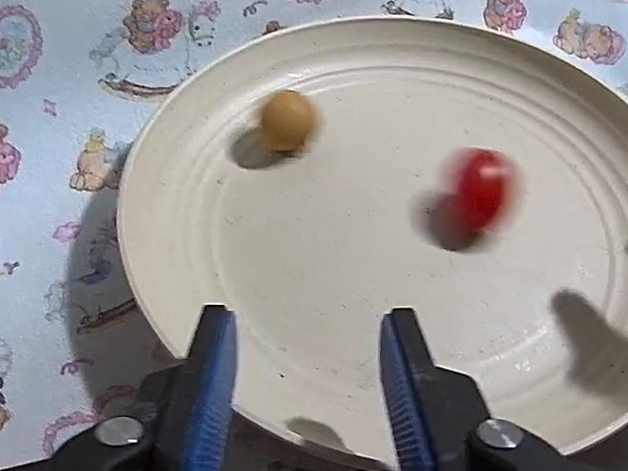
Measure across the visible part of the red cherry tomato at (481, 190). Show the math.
Actual size: about 2.7 cm
Edges: (472, 232), (491, 151)
Size in the image = sqrt((491 - 472)^2 + (232 - 151)^2) = 83 px
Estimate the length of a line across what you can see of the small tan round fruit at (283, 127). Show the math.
Actual size: about 2.3 cm
Edges: (272, 150), (300, 95)
Size in the image = sqrt((300 - 272)^2 + (150 - 95)^2) = 62 px
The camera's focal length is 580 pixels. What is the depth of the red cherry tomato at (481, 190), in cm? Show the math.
Depth = focal length * actual size / size in the image = 580 * 2.7 / 83 = 18.9 cm
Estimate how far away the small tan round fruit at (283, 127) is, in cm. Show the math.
Depth = focal length * actual size / size in the image = 580 * 2.3 / 62 = 21.5 cm
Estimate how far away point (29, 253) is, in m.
0.190
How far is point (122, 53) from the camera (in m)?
0.216
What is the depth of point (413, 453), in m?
0.076
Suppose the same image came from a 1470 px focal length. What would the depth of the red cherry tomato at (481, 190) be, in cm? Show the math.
Depth = focal length * actual size / size in the image = 1470 * 2.7 / 83 = 47.8 cm
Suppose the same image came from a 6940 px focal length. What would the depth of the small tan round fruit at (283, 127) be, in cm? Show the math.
Depth = focal length * actual size / size in the image = 6940 * 2.3 / 62 = 257.5 cm
